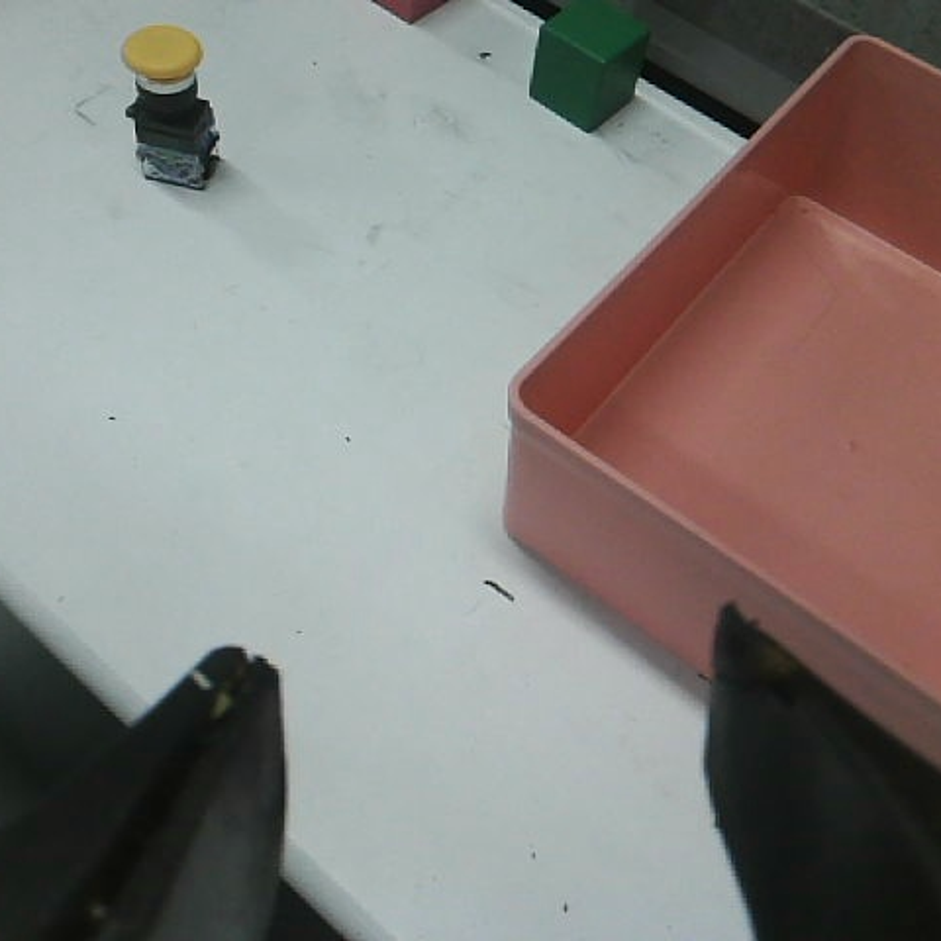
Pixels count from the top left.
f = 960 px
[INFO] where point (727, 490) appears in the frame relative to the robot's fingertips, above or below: Above.
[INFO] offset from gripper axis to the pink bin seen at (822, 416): 173 millimeters right, 87 millimeters down.
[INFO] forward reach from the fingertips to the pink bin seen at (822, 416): 369 millimeters.
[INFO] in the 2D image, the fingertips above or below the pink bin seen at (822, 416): Below.
